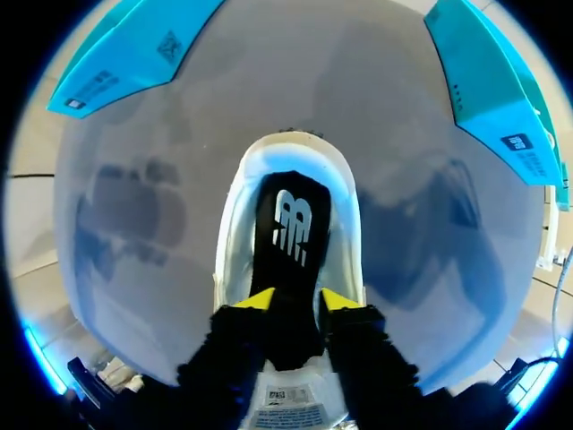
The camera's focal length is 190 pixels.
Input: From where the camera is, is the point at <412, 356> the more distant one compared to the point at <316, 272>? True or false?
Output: true
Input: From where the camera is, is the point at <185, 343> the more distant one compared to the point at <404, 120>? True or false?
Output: true
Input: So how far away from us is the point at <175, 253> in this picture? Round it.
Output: About 19cm.
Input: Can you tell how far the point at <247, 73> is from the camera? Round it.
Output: It's roughly 17cm from the lens.
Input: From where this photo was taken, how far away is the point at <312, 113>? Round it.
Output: Somewhere near 18cm.
